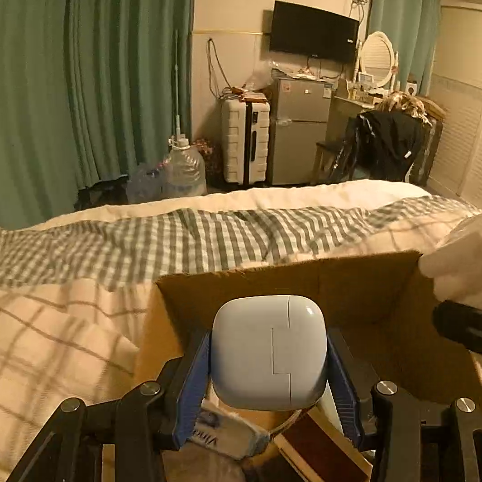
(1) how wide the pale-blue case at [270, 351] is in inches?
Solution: About 1.8 inches.
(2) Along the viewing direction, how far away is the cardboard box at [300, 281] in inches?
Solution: About 8.3 inches.
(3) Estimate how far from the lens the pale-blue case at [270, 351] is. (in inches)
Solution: About 4.0 inches.
